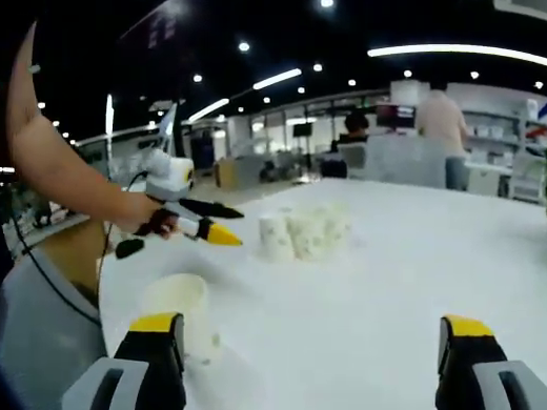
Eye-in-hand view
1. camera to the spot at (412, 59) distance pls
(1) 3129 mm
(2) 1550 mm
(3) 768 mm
1
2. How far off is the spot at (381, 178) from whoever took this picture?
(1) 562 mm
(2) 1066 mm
2
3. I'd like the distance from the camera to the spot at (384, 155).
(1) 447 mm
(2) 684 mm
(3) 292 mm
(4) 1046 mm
4
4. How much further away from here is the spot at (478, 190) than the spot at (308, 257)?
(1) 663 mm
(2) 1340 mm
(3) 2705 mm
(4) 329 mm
2
